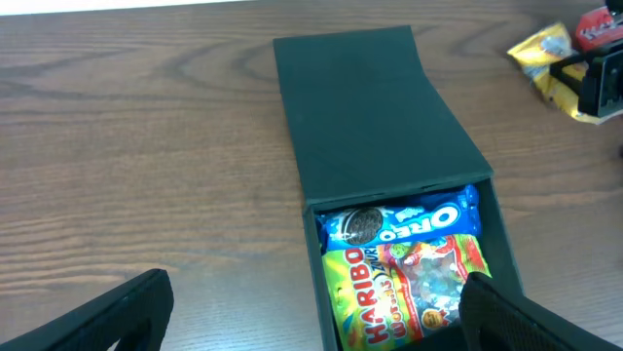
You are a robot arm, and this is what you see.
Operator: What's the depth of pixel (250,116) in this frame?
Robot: around 407 millimeters
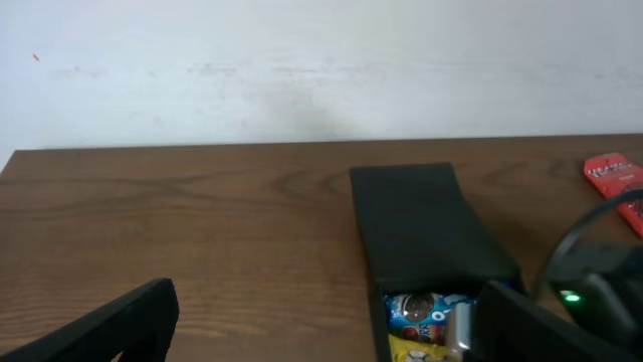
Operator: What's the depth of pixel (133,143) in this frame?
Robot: around 681 millimeters
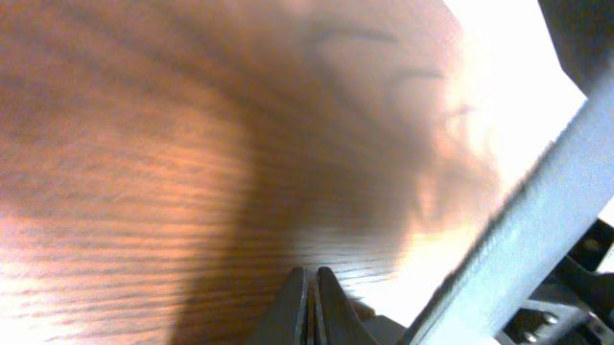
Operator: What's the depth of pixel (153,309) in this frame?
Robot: around 146 millimeters
